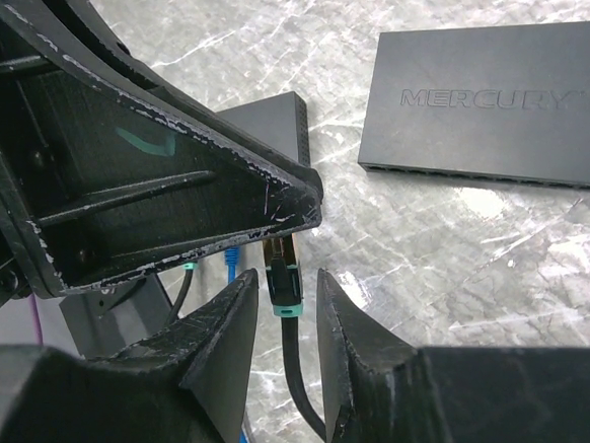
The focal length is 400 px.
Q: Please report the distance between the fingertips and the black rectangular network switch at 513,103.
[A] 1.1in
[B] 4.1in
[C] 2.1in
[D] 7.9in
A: [D] 7.9in
